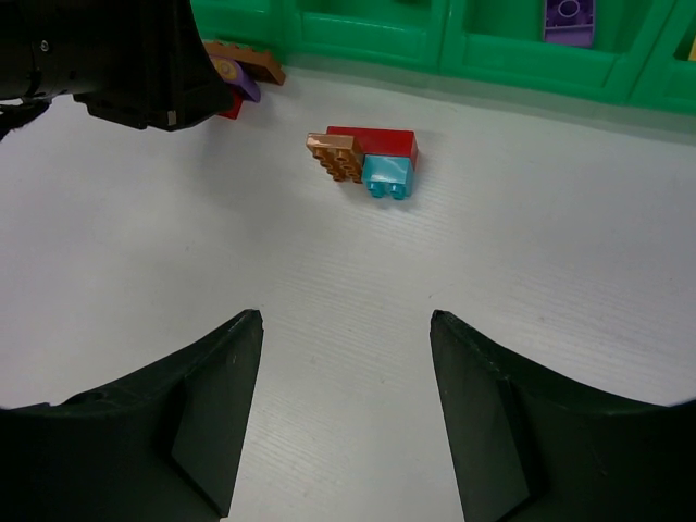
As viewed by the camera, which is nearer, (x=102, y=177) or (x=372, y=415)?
(x=372, y=415)

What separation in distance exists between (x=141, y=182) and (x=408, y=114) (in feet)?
0.788

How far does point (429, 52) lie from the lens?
0.952 ft

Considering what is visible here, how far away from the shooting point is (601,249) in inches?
11.08

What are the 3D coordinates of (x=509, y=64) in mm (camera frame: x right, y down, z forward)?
(108, -127, 277)

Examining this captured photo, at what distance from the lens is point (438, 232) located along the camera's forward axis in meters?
0.310

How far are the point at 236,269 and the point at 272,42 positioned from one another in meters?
0.180

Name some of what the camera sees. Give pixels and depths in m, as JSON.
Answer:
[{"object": "loose red brick", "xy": [381, 141], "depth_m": 0.296}, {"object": "purple brick", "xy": [568, 20], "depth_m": 0.286}, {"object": "brown brick", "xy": [335, 158], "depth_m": 0.281}, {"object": "cyan brick", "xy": [389, 176], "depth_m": 0.292}]

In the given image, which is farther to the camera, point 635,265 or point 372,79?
point 372,79

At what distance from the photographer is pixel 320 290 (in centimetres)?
32.6

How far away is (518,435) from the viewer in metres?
0.072

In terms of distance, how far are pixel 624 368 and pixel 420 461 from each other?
0.145 m

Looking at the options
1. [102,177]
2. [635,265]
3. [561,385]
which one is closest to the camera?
[561,385]

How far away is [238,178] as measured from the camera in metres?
0.357

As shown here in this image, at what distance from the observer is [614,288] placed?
0.276 meters

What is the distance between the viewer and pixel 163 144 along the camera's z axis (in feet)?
1.251

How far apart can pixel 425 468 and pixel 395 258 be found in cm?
14.6

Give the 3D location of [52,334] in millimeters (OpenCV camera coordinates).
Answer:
(-264, 68, 383)
